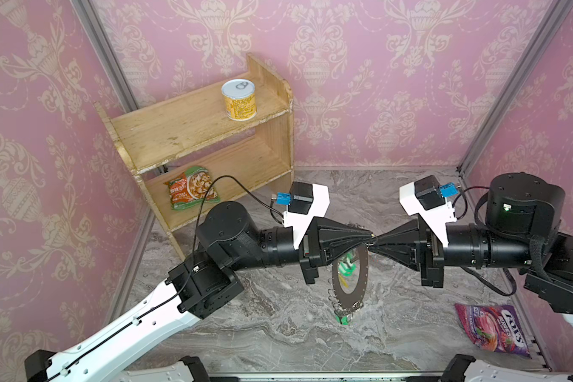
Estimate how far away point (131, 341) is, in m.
0.40
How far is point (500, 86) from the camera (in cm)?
100.1
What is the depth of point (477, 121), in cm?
110.4
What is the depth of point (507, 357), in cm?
79.2
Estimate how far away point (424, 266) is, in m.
0.44
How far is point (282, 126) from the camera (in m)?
0.85
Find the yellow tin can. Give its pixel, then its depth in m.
(239, 96), 0.701 m
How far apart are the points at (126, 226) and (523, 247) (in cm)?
105.5
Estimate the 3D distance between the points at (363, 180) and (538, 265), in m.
0.85
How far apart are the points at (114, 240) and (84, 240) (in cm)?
13.6
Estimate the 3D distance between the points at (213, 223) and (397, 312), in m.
0.68
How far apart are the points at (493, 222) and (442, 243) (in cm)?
6.3
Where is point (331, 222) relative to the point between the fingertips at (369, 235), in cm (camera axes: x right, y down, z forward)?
-5.4, -1.9, -0.6
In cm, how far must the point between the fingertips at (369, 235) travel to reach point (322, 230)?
7.2
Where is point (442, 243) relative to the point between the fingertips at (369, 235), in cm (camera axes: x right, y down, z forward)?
8.3, 0.6, -4.7
